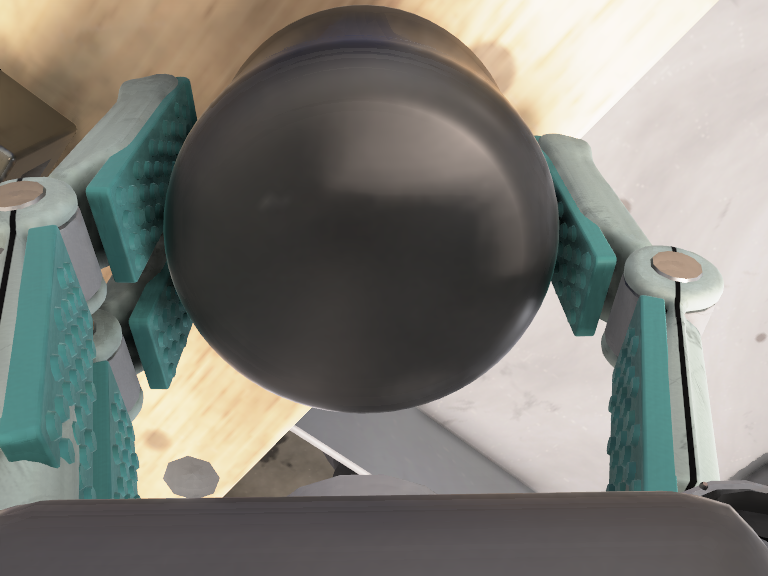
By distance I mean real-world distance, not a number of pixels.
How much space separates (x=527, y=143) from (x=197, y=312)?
6.2 cm

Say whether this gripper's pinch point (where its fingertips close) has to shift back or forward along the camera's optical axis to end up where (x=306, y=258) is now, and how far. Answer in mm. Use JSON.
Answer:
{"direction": "back", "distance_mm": 30}

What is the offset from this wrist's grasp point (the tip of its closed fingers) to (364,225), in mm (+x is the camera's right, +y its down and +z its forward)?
(1, 8, -33)

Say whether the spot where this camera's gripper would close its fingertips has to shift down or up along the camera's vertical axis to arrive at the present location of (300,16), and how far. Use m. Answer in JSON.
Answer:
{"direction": "up", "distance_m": 0.046}

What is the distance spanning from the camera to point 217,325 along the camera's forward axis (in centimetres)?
10.7

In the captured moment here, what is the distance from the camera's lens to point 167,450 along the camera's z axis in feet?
0.664

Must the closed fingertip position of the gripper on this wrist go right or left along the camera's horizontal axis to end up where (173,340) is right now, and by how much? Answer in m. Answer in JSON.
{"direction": "left", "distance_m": 0.037}

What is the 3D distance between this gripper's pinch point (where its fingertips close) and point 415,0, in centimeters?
5.2

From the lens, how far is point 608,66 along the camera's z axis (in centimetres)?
15.2

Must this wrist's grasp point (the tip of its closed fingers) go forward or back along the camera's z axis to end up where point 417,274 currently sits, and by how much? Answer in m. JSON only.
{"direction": "back", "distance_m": 0.029}

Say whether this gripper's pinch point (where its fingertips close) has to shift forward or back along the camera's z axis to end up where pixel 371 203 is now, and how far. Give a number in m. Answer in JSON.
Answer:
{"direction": "back", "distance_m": 0.034}

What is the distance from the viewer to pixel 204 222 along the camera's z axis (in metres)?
0.098

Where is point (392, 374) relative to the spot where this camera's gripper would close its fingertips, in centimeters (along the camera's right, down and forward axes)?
(0.5, 3.4, -2.0)

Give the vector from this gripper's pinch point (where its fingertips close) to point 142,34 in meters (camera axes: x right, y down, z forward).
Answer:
(-0.054, -0.042, 0.015)

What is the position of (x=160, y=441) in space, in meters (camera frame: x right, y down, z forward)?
(-0.073, 0.050, 0.201)

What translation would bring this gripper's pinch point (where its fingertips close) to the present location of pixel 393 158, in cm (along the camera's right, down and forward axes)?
(0.5, -0.2, -3.7)

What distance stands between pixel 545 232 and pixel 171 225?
0.202 feet

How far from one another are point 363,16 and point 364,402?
0.255ft

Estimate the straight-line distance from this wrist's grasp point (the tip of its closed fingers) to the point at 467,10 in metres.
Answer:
0.055

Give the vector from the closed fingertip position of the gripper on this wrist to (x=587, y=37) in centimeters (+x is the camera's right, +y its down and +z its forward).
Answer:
(5.3, -4.3, 1.7)
